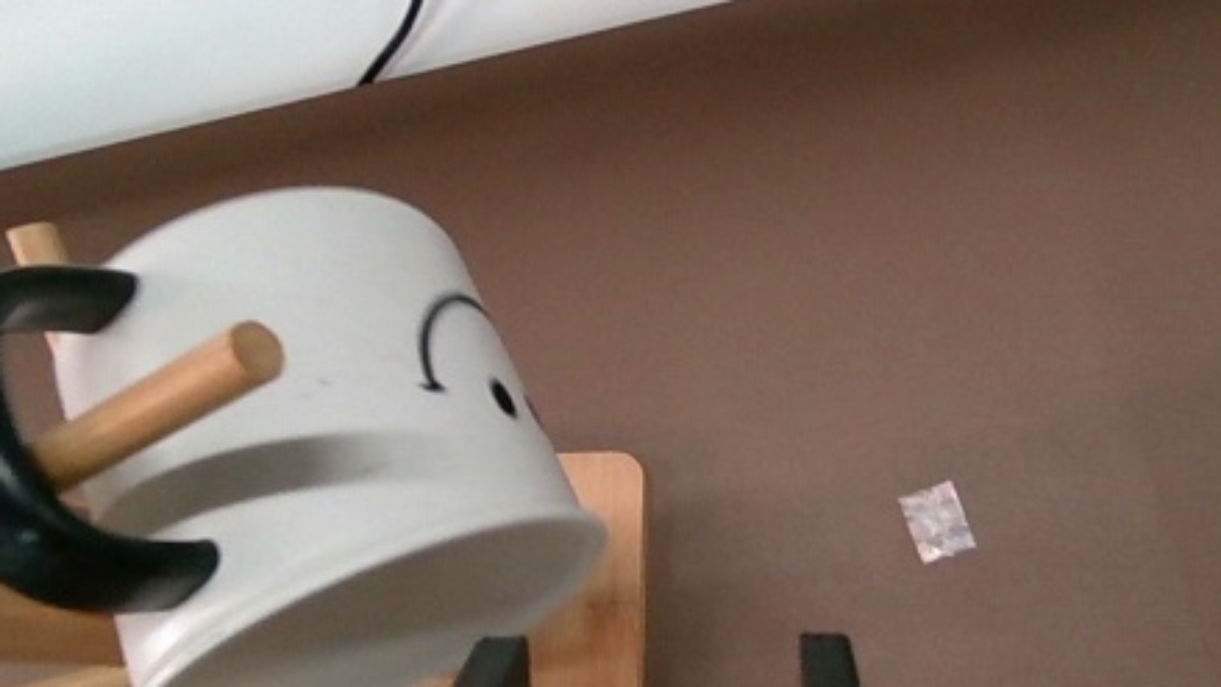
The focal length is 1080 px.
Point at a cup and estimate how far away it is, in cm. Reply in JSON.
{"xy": [335, 443], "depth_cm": 19.6}
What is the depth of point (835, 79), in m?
0.539
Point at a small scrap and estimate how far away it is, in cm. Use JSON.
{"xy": [938, 521], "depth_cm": 45.7}
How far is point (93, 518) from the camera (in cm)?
18.5
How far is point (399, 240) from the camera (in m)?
0.237
